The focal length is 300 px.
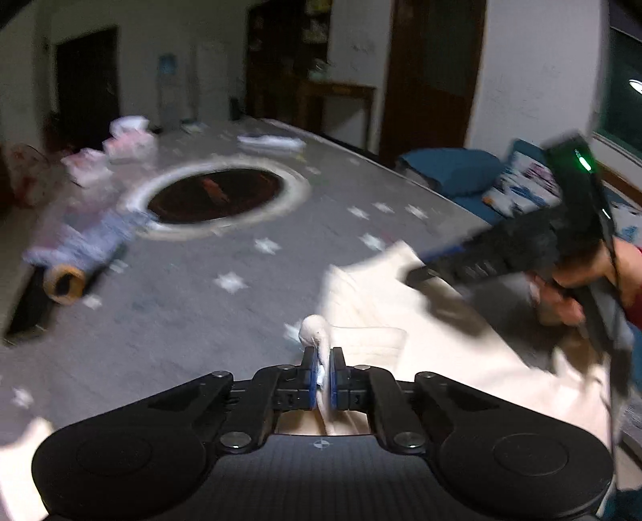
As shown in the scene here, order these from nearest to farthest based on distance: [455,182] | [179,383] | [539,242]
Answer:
[539,242] → [179,383] → [455,182]

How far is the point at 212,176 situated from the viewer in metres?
0.487

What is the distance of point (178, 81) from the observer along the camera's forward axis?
130.01 inches

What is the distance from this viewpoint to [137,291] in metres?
0.248

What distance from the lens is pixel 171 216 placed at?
0.369 m

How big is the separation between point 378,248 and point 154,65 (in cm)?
479.5

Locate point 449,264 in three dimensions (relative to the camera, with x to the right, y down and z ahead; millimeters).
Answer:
(96, -14, 218)

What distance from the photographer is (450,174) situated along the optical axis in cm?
113.7

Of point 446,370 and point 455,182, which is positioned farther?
point 455,182

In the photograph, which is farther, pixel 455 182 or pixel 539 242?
pixel 455 182

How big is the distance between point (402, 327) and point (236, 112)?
15.753ft

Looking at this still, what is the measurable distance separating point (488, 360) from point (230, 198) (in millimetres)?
390

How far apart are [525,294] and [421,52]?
89.51 inches

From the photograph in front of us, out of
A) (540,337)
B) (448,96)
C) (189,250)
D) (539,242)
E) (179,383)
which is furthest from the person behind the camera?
(448,96)

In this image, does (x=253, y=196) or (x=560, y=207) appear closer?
(x=560, y=207)

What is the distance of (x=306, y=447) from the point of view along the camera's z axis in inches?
2.39

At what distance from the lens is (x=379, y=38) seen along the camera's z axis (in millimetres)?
1844

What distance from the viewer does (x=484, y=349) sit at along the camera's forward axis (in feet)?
0.707

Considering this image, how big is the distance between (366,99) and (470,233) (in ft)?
7.915

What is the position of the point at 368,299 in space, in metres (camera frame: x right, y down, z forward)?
(0.037, 0.015, 0.251)

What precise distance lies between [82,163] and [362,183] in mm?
605

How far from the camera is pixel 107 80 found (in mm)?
2657

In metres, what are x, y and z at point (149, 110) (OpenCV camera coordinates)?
(-2.606, -2.554, 3.341)
